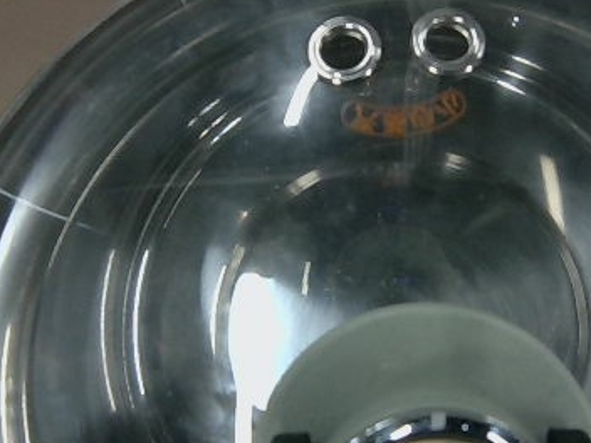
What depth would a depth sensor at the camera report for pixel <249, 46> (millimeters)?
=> The depth is 207 millimetres.
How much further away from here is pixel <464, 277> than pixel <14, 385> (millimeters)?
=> It's 66 millimetres deeper.
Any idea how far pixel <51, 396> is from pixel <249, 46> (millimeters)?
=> The distance is about 108 millimetres.
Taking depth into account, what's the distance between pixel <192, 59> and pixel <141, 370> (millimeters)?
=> That's roughly 105 millimetres.
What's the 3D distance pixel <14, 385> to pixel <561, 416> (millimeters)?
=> I get 136 millimetres.
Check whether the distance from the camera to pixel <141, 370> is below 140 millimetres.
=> no
